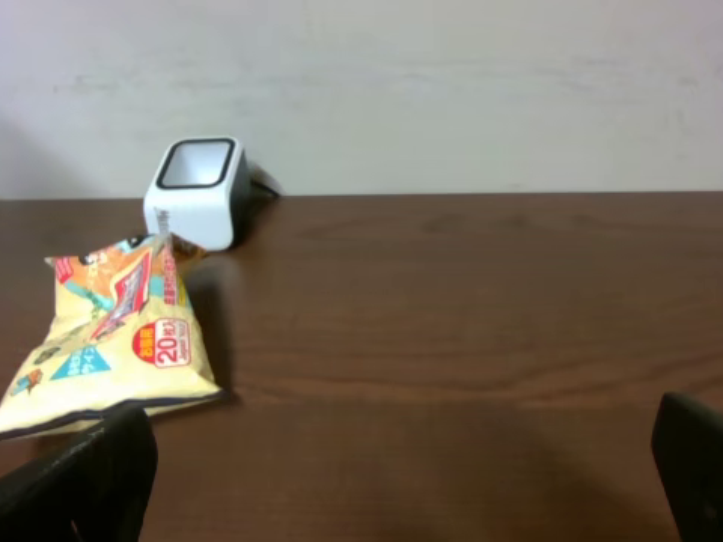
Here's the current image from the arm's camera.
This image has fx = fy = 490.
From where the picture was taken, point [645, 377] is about 31.5 centimeters away.
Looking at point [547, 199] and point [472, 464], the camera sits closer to point [472, 464].
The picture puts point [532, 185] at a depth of 58.4 centimeters.
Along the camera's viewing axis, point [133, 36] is 55.4 centimeters out.
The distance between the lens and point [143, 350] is 31.3 centimeters.
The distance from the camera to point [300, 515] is 26.0 centimeters.
